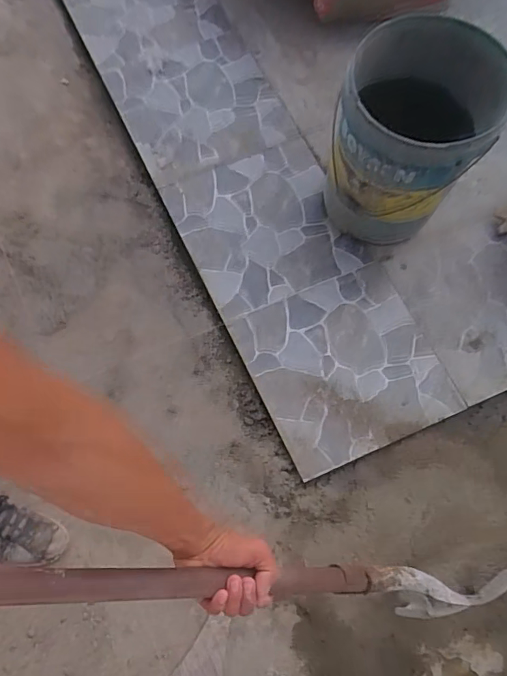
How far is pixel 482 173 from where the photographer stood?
133.2 centimetres

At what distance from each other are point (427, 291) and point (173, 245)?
2.006ft

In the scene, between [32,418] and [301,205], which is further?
[301,205]

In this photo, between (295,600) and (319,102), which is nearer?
(295,600)

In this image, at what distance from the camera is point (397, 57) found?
3.636 feet

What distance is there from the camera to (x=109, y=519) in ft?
1.307

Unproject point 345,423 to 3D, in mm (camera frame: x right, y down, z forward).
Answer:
(192, 187, 1034)

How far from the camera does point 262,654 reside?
0.852 m

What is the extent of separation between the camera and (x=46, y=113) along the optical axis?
4.556ft

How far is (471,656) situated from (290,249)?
3.071ft

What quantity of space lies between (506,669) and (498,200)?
107.2 centimetres

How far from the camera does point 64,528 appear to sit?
89.0 centimetres

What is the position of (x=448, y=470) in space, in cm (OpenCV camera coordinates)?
(40.9, 28.8, 103.9)

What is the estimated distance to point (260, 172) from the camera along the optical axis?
4.325 feet

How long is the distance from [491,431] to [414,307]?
324mm

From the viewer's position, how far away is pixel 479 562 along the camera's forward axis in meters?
0.806

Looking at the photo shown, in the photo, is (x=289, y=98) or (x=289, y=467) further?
(x=289, y=98)

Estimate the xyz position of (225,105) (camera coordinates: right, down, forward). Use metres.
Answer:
(-0.086, -0.618, 1.464)

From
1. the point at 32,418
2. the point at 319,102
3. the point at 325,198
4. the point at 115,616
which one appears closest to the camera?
the point at 32,418

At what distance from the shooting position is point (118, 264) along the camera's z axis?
1.179 m

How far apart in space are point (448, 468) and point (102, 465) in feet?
2.920

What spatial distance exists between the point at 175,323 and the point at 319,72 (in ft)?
2.799

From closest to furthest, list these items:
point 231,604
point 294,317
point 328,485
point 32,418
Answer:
point 32,418
point 231,604
point 328,485
point 294,317
